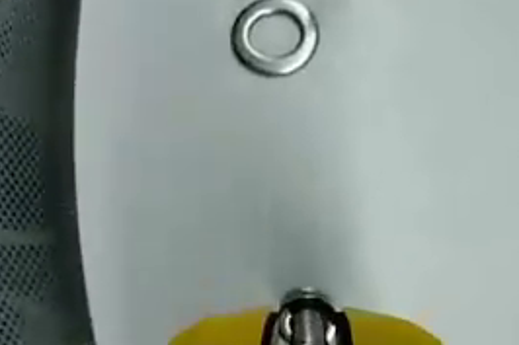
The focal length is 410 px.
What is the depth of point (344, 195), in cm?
15.4
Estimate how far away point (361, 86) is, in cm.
16.5
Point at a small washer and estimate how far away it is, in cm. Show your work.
Location: (289, 8)
Endpoints: (233, 37), (317, 37)
Apparent span = 317 - 233 = 84 px
Actual span: about 3.5 cm
Distance = focal length * actual span / apparent span = 410 * 3.5 / 84 = 17.1 cm
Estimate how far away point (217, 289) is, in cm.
14.6
